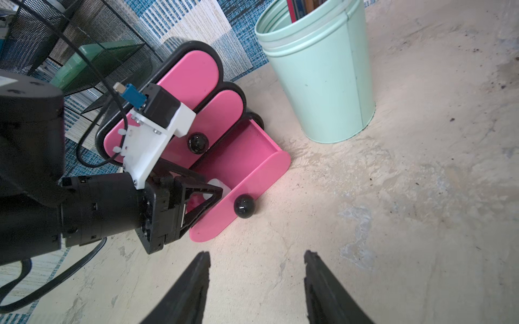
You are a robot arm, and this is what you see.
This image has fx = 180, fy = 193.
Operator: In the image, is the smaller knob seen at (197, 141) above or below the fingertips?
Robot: above
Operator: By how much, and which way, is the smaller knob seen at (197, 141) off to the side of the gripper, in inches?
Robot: 3.5 in left
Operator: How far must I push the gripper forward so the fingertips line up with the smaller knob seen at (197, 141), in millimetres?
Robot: 186 mm
